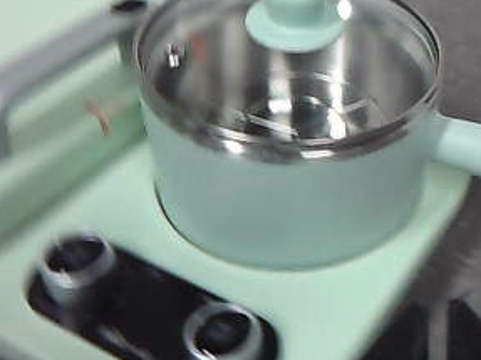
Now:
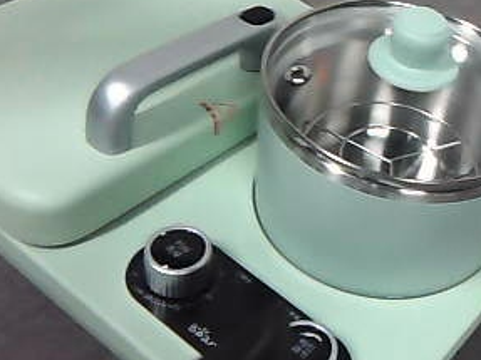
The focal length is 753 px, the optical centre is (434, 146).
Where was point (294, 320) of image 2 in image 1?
[213, 308]
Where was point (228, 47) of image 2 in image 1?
[97, 41]
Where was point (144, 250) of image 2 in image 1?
[40, 262]
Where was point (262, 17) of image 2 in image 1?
[133, 7]
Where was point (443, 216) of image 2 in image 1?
[352, 174]
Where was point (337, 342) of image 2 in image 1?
[261, 322]
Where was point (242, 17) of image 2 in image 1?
[111, 10]
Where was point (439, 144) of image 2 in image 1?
[346, 106]
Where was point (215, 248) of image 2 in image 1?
[117, 249]
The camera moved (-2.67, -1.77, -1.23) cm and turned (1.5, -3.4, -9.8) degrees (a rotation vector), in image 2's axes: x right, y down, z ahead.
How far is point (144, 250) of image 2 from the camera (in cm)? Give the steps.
In image 1: (40, 262)
Lens distortion: small
With the camera's turn undone = (40, 262) rotated by (-1.5, 3.4, 9.8) degrees = (79, 215)
Shift in x = 79 - 144 = -65 px
Pixels from centre = 79 - 434 = -355 px
Depth = (focal length · move right - pixels from centre · move ahead) / shift = (753 · (-2.67) - (-355) · (-1.23)) / (-65) = (-2010.51 - 436.65) / (-65) = -2447.16 / (-65) = 37.6 cm
